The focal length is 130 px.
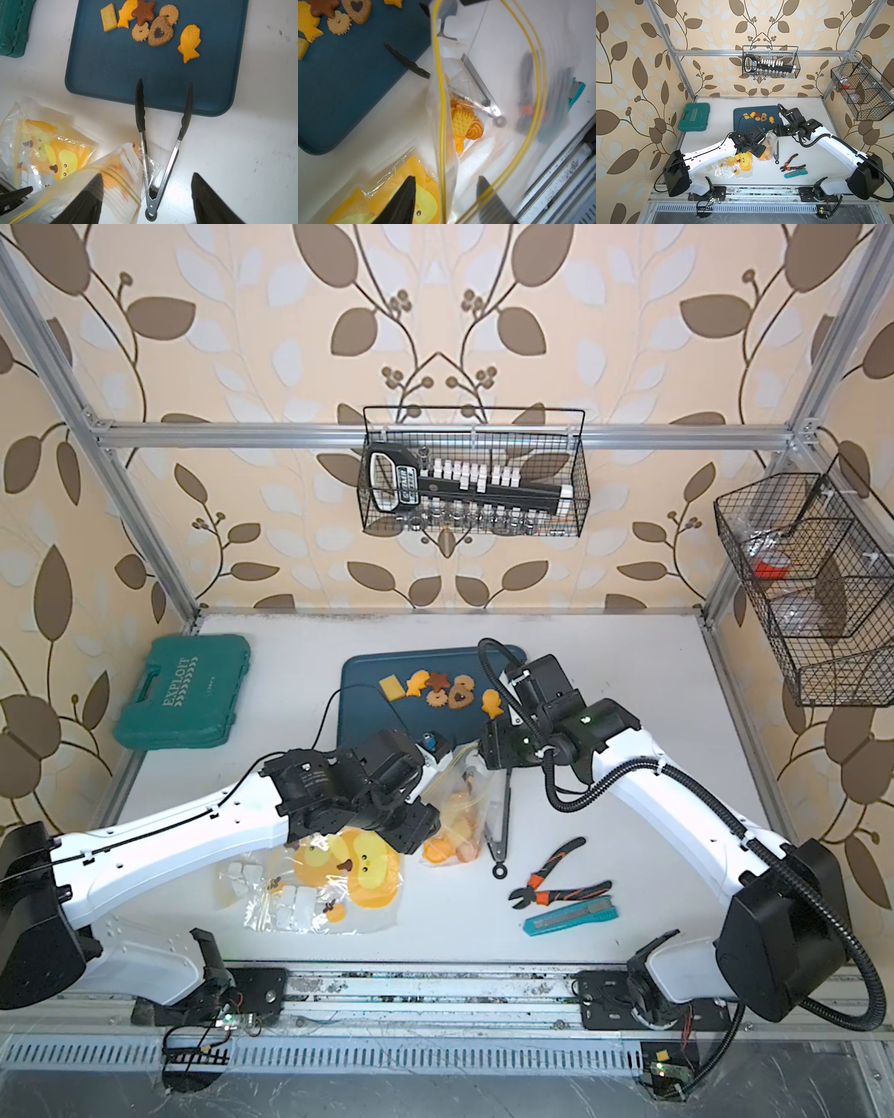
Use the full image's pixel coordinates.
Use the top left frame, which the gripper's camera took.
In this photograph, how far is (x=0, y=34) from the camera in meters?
0.33

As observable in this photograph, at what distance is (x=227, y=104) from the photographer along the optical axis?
22.6 centimetres

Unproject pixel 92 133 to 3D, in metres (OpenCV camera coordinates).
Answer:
(-0.136, 0.047, 0.296)

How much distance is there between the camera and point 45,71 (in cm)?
34.6

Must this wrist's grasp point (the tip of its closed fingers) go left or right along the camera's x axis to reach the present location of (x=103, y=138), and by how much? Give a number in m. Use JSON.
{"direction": "left", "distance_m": 0.103}

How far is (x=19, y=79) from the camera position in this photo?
0.37m

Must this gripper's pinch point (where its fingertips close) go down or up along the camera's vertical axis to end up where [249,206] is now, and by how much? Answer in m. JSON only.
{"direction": "down", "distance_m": 0.095}

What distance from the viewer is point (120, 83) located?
0.28 metres

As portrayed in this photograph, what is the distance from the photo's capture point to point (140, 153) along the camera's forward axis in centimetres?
26.2

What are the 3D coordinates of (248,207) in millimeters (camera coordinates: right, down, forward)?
(163, 147, 214)

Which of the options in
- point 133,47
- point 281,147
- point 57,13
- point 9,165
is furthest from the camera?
point 57,13

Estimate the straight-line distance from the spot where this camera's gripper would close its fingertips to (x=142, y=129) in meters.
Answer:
0.15

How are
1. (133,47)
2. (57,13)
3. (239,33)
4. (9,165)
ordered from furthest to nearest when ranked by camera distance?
(57,13) > (9,165) > (133,47) > (239,33)

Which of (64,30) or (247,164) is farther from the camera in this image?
(64,30)

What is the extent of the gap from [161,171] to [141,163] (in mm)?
42

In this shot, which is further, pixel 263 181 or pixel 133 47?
pixel 133 47

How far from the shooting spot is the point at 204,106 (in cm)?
23.5

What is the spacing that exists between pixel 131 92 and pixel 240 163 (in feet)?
0.77

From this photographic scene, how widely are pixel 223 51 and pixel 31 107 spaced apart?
50.1 centimetres

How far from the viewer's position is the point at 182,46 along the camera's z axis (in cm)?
24.0

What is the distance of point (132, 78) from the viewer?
0.893 feet

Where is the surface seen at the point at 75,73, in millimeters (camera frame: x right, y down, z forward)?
(-188, -93, 312)

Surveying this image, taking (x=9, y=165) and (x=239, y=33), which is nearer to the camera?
(x=239, y=33)

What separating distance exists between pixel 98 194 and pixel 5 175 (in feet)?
1.64

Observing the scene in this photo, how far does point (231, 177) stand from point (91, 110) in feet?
1.02

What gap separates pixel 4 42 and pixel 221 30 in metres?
0.56

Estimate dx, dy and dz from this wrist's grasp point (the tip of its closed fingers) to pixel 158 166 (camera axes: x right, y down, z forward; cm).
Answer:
(2.3, 5.2, 15.7)
